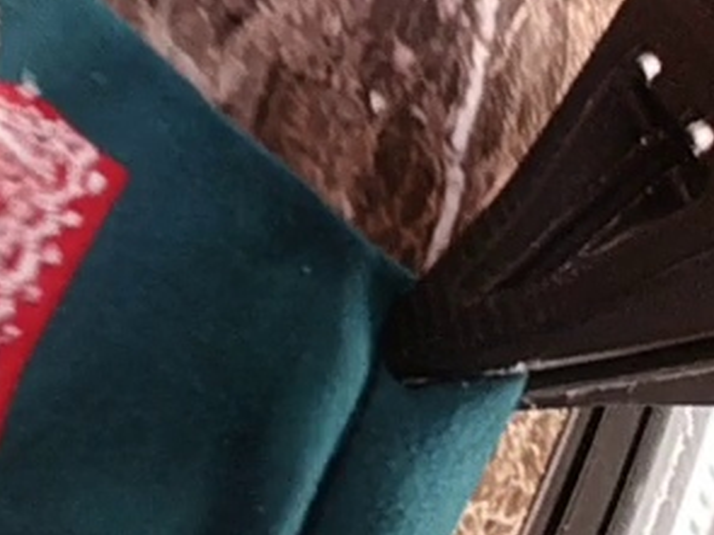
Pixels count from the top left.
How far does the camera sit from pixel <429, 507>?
128 mm
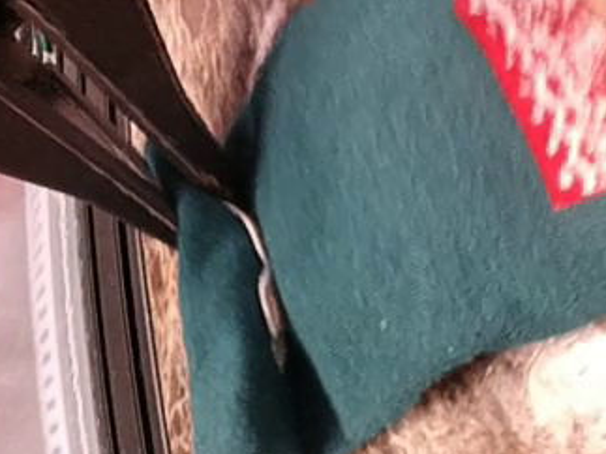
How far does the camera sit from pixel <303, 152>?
126 mm
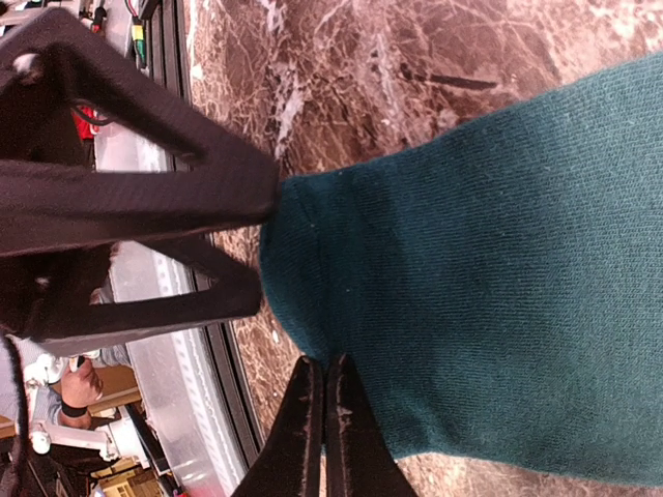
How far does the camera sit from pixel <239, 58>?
136 mm
